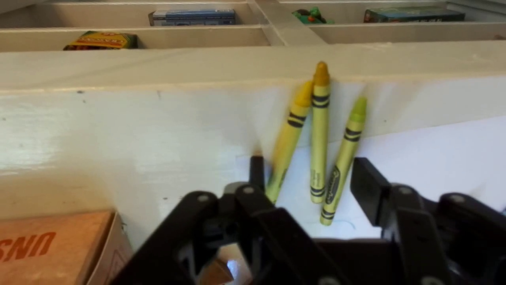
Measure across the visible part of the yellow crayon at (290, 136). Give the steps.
True span ≈ 1.1 cm
Endpoints: (278, 132), (298, 139)
Span in the image = √((298 - 278)² + (139 - 132)²) = 21 px
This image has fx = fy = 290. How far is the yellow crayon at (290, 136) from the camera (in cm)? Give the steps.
Distance from the camera = focal length · true span / span in the image = 290 · 1.1 / 21 = 15.2 cm
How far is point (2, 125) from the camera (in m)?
0.137
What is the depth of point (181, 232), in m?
0.097
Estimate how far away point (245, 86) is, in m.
0.140
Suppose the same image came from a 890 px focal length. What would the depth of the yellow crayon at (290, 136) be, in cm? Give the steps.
Distance from the camera = focal length · true span / span in the image = 890 · 1.1 / 21 = 46.6 cm
